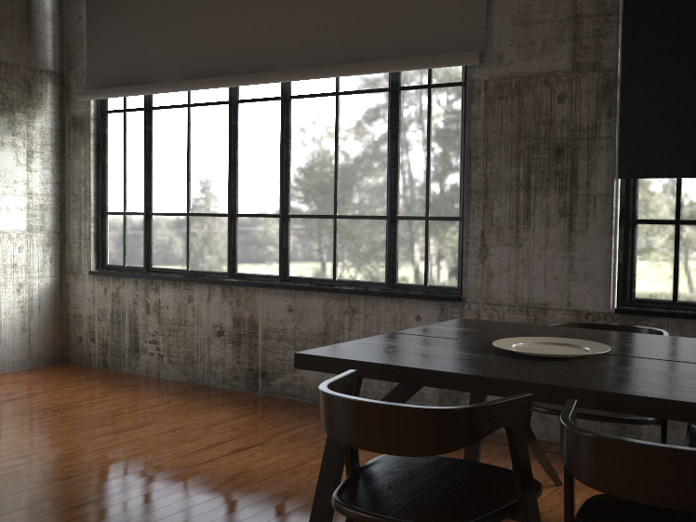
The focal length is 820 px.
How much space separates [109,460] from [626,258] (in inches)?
146

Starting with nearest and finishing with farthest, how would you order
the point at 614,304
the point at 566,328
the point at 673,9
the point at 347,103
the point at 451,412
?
the point at 451,412 < the point at 566,328 < the point at 673,9 < the point at 614,304 < the point at 347,103

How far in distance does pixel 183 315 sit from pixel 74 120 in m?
2.49

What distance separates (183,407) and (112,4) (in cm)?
411

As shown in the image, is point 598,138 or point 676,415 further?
point 598,138

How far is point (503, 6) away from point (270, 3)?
7.20ft

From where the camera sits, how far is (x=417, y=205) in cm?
656

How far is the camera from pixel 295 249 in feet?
23.9

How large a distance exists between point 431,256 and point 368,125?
4.02 feet

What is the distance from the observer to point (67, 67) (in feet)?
28.7

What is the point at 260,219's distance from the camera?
749cm

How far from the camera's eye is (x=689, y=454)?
214cm

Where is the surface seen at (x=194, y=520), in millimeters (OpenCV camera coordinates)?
(-795, 1351, 4343)

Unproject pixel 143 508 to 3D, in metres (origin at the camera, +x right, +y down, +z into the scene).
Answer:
(-1.10, 1.34, 4.52)

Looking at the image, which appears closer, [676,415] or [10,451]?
[676,415]

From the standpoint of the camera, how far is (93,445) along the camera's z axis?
576cm

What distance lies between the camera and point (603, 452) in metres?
2.28

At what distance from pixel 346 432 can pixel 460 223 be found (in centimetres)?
376

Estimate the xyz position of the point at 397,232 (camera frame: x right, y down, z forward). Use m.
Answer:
(0.40, -0.23, 6.67)

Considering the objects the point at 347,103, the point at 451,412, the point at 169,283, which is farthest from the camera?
the point at 169,283

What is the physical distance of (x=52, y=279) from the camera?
8756 millimetres

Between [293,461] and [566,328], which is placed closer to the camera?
[566,328]

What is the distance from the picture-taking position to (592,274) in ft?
18.6
